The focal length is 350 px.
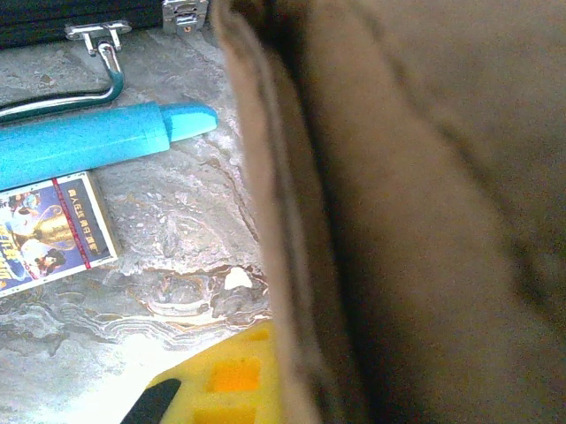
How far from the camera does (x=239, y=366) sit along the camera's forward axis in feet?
0.232

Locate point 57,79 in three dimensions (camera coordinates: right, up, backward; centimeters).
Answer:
(-14.9, 8.6, -22.2)

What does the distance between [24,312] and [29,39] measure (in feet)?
0.557

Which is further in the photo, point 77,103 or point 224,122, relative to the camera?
point 224,122

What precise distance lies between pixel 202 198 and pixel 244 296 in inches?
3.30

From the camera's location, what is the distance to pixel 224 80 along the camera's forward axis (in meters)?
0.255

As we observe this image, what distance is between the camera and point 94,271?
238 mm

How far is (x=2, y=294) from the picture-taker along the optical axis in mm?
206

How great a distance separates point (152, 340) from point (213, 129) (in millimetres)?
162

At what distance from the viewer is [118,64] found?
21.4 centimetres

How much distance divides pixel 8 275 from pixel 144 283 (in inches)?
3.11

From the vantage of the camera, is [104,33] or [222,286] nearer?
[104,33]

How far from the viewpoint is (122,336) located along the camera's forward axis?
24.8 cm

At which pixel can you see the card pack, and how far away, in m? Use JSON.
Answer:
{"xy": [49, 230], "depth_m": 0.211}

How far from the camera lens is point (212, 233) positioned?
262mm

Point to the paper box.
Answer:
(424, 221)

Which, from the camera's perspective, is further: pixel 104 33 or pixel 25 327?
pixel 25 327

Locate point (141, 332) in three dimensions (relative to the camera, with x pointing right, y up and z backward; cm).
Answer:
(-10.6, -8.8, -25.2)

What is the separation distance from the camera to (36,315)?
0.229m
